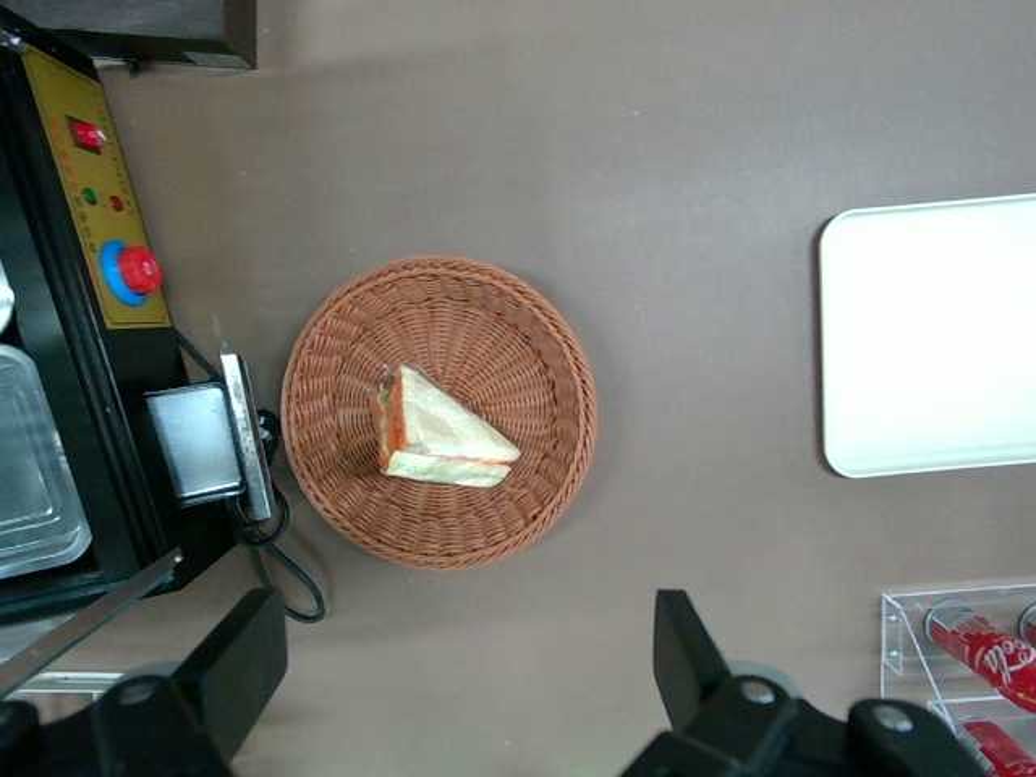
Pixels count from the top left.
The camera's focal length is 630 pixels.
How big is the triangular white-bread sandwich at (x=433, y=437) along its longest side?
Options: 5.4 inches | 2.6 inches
5.4 inches

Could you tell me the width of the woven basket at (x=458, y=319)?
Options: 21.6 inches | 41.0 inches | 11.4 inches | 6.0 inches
11.4 inches

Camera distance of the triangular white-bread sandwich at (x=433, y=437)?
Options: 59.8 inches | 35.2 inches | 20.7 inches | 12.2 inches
20.7 inches

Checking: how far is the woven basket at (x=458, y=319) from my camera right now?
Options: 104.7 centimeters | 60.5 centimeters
60.5 centimeters

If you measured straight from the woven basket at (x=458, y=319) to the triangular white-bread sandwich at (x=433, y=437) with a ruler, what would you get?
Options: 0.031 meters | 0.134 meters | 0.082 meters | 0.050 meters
0.134 meters

